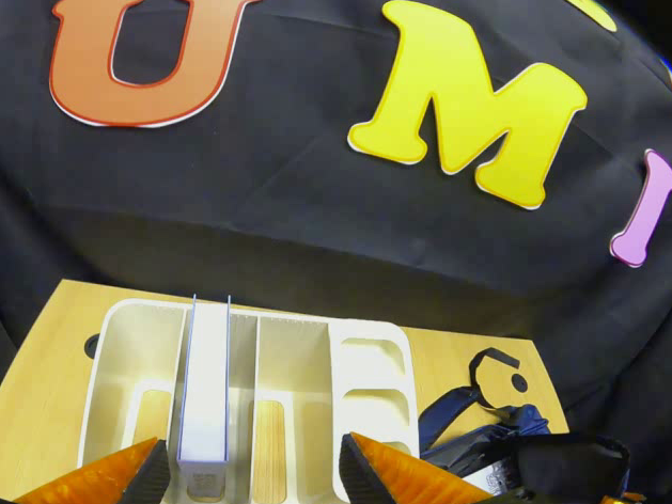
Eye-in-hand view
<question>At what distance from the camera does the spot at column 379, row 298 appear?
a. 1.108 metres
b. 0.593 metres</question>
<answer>b</answer>
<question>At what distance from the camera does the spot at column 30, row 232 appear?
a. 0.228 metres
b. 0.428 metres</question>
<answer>b</answer>
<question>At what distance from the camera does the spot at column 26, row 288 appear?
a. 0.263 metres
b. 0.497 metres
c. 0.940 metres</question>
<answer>b</answer>
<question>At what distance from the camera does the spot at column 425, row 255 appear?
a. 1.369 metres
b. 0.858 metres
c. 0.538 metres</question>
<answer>c</answer>
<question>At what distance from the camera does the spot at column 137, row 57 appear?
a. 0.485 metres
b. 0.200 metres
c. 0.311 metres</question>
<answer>c</answer>
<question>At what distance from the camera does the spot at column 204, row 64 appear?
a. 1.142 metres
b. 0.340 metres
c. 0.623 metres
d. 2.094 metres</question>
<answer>b</answer>
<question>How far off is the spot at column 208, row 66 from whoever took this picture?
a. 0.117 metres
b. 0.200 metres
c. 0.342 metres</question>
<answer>c</answer>
